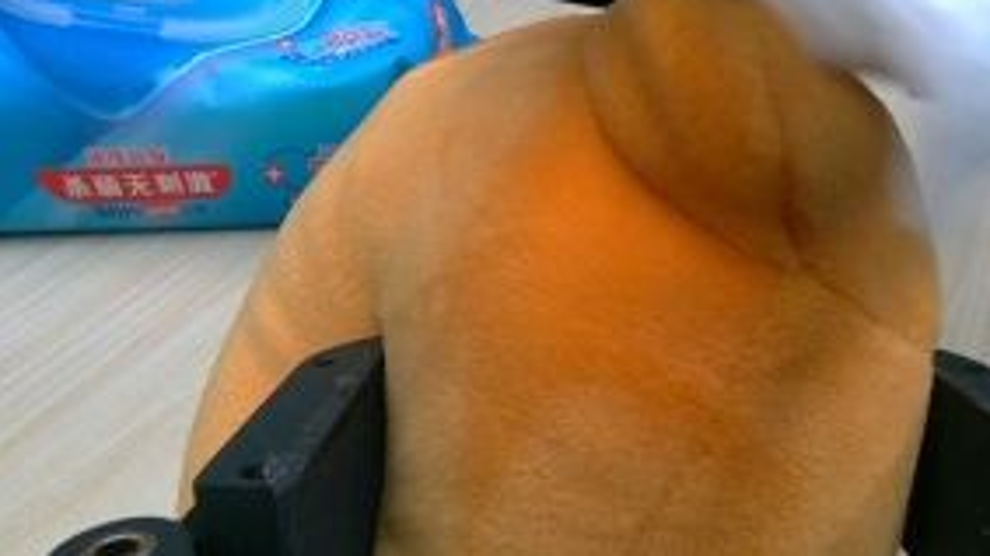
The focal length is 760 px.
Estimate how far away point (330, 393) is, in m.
0.078
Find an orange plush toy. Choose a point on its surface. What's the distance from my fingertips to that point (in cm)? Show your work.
Where the fingertips would meet: at (634, 390), depth: about 11.4 cm
Orange plush toy: at (610, 222), depth: about 7.5 cm
Ahead = object depth - fingertip depth = 7.5 - 11.4 = -3.9 cm
Right of the fingertips: about -0.6 cm
Down from the fingertips: about -1.9 cm
Distance = sqrt(ahead^2 + right^2 + down^2) = sqrt((-3.9)^2 + (-0.6)^2 + (-1.9)^2) = 4.4 cm
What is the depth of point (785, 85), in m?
0.070
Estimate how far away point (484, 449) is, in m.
0.077
